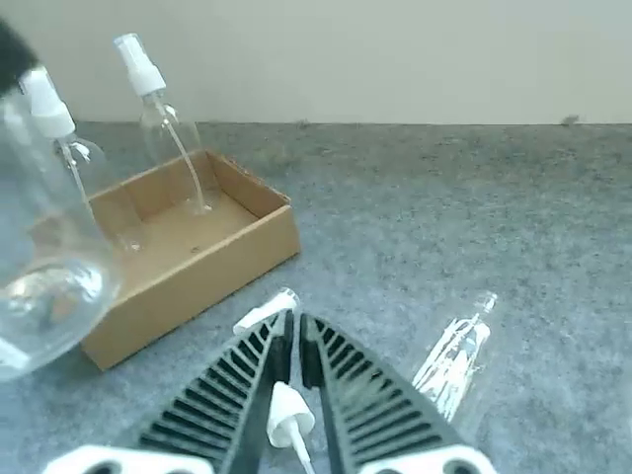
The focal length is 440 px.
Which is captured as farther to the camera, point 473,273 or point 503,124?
point 503,124

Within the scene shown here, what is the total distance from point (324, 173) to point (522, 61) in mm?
196

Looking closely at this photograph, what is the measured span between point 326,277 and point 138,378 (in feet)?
0.426

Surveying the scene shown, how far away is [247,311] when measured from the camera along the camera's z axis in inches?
11.45

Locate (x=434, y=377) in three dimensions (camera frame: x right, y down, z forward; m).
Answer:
(0.055, 0.072, 0.231)

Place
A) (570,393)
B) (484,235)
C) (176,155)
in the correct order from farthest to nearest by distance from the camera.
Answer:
(176,155) → (484,235) → (570,393)

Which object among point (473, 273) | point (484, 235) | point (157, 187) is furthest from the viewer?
point (157, 187)

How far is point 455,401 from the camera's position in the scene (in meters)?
0.219

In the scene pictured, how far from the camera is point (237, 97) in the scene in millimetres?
523

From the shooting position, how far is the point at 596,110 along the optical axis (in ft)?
1.267

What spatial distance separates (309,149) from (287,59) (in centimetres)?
10.1

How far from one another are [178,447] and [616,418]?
202 mm

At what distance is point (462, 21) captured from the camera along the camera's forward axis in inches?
15.08

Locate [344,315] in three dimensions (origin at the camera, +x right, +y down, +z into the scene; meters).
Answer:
(0.010, 0.048, 0.273)

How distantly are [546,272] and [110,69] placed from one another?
1.838ft

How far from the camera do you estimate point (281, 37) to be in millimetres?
454

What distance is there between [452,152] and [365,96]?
0.119 meters

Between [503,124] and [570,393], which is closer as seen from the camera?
[570,393]

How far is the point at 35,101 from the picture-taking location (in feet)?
0.912

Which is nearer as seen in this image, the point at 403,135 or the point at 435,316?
the point at 435,316

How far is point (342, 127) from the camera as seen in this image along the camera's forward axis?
0.477m

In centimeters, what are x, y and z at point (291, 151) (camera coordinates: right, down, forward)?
(-3.6, -8.8, 45.6)

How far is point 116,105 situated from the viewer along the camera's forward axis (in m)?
0.608
